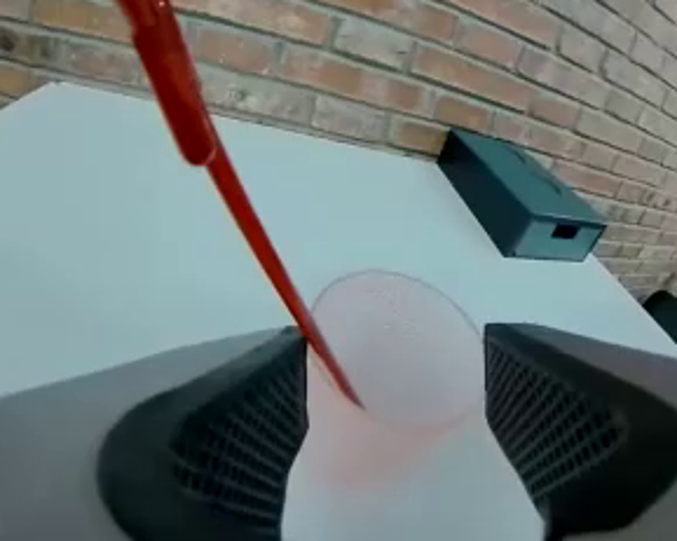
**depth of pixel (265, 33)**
I'd say 395 mm.

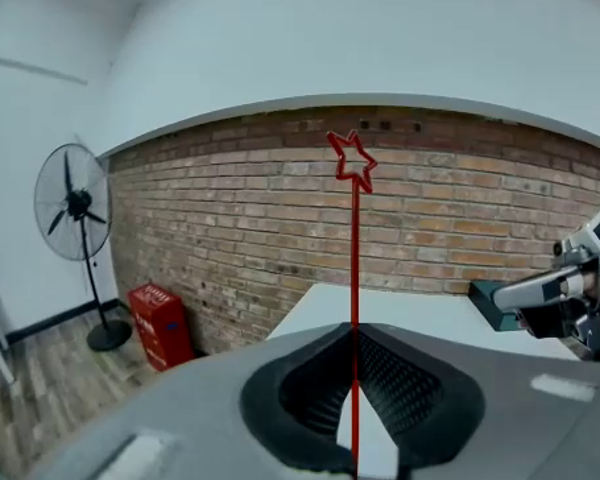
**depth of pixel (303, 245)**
I'd say 809 mm.

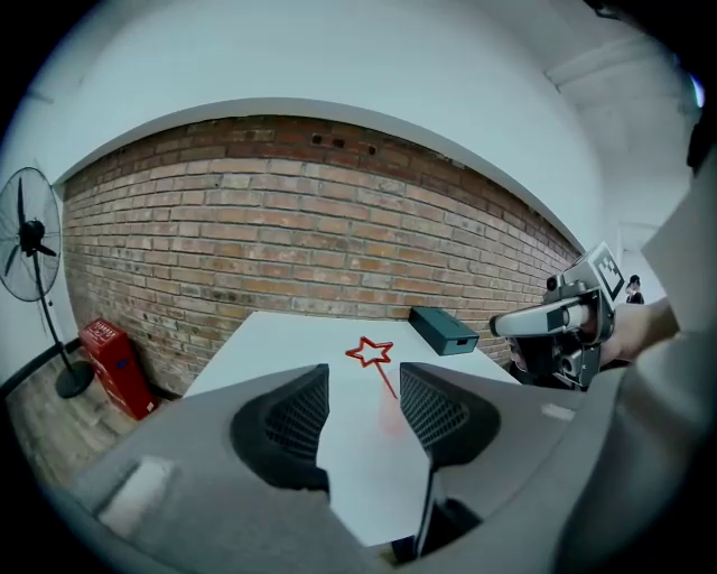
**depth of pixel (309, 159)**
I'd say 481 mm.

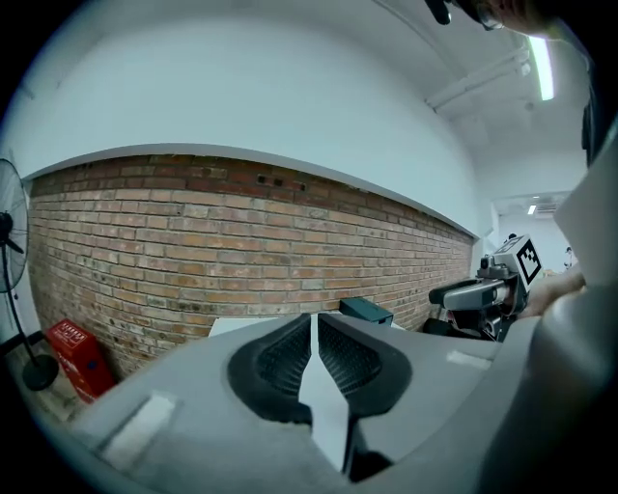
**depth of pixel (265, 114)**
I'd say 452 mm.

